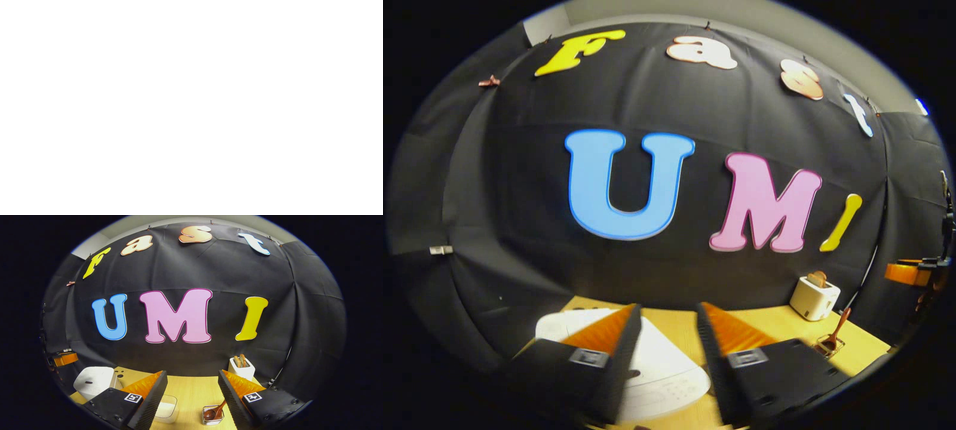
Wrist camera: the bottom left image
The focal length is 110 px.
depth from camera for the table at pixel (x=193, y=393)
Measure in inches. Around 18.1 in.
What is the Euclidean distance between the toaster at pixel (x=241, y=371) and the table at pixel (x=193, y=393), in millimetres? Around 308 mm.
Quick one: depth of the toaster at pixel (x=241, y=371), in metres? Around 0.444 m.
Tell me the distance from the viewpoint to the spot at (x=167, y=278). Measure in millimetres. Around 457 mm.
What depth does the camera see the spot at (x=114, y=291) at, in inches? Around 18.0 in.
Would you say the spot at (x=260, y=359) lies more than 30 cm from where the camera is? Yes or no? Yes.
